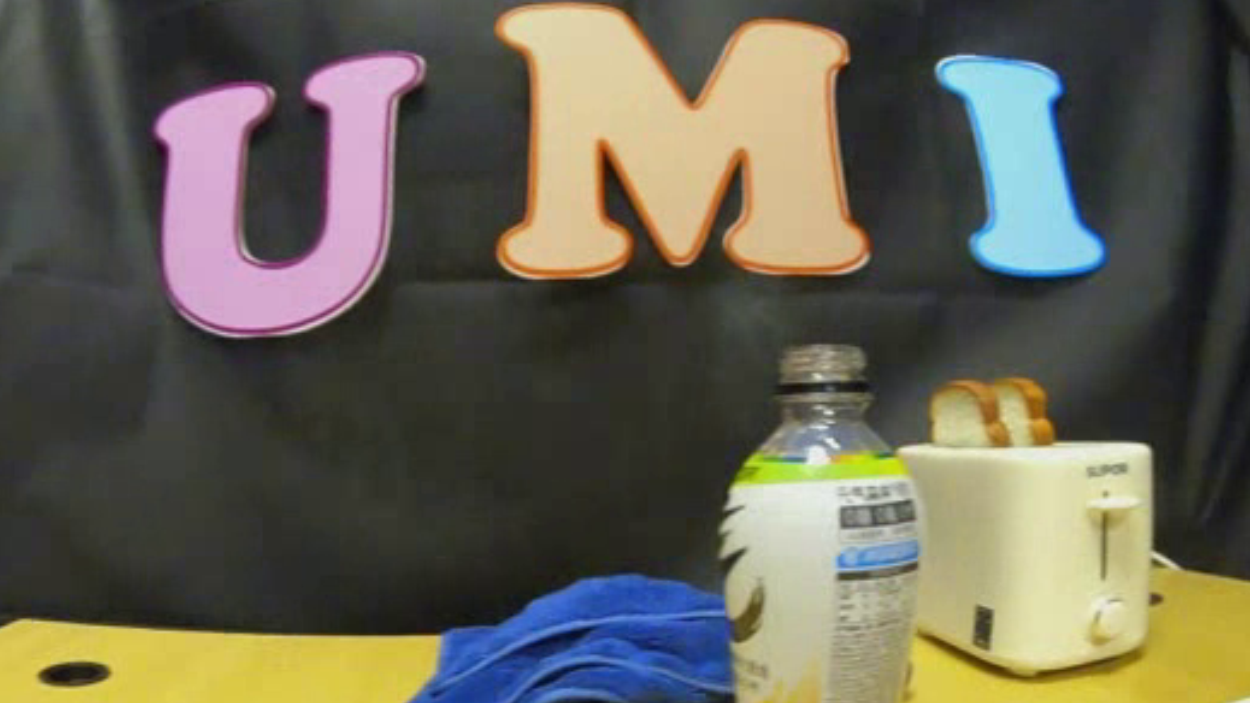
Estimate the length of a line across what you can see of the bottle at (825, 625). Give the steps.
Real size: about 5.2 cm
Endpoints: (732, 625), (910, 626)
Size in pixels = sqrt((910 - 732)^2 + (626 - 625)^2) = 178 px
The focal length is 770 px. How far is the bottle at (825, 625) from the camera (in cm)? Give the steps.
Distance = focal length * real size / size in pixels = 770 * 5.2 / 178 = 22.5 cm
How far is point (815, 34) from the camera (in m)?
0.737
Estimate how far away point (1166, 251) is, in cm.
71.7
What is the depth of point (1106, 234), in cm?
73.8
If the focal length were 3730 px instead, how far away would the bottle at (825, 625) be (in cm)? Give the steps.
Distance = focal length * real size / size in pixels = 3730 * 5.2 / 178 = 109.0 cm
